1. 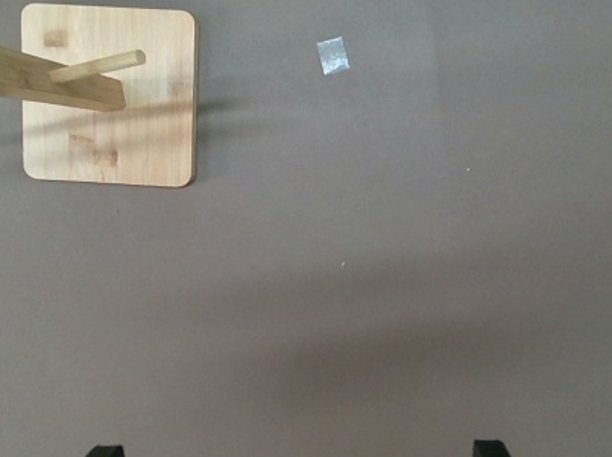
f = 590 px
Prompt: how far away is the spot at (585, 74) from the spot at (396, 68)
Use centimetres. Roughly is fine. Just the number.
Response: 17

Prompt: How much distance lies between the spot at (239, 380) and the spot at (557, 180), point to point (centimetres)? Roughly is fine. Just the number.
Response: 36

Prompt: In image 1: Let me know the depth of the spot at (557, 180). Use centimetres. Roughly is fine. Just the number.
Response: 53

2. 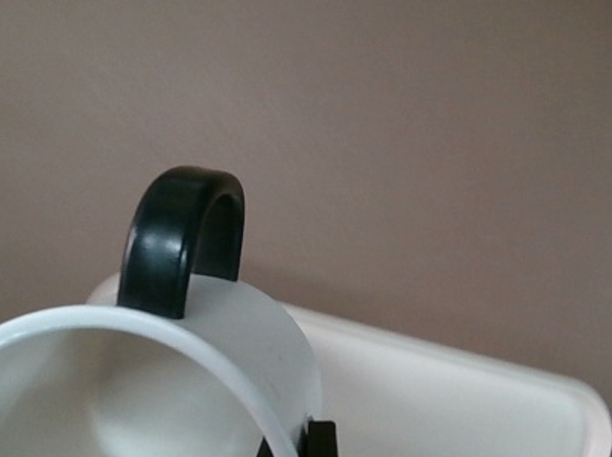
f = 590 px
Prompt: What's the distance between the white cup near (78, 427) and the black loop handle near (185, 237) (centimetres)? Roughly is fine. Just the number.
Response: 9

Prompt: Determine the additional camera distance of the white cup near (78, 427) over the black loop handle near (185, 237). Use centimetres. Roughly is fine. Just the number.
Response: 5

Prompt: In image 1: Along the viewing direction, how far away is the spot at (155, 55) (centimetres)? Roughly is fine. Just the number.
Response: 55

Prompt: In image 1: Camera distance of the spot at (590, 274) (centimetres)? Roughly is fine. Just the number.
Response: 54

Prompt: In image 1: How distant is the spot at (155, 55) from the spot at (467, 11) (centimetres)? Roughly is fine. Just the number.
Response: 28

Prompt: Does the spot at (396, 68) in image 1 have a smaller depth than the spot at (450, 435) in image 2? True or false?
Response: False.

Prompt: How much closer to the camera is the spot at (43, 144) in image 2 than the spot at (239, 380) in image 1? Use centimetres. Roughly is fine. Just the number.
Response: 25

